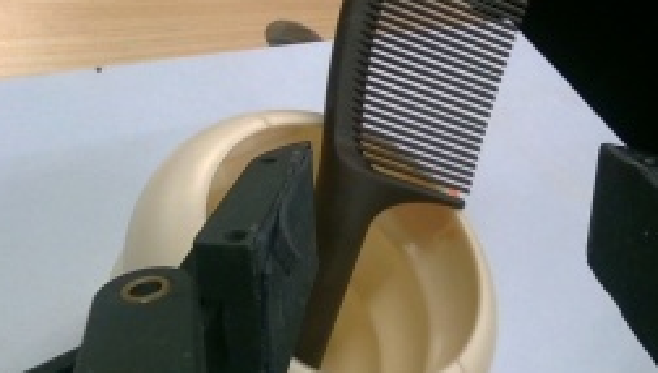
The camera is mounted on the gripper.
Between the spot at pixel (353, 43) and the spot at pixel (541, 61), the one that comes first in depth is the spot at pixel (353, 43).
The distance from the camera to the spot at pixel (288, 22) is 40.8 cm.
Measured from the camera, the farther of the spot at pixel (241, 27) and the spot at pixel (552, 92) is the spot at pixel (552, 92).
Seen from the camera, the spot at pixel (178, 29) lies at a depth of 35.6 cm.
Seen from the camera, the spot at pixel (473, 267) lies at a depth of 16.1 cm.
From the spot at pixel (241, 27) to the spot at pixel (353, 43) it is 25.6 cm.
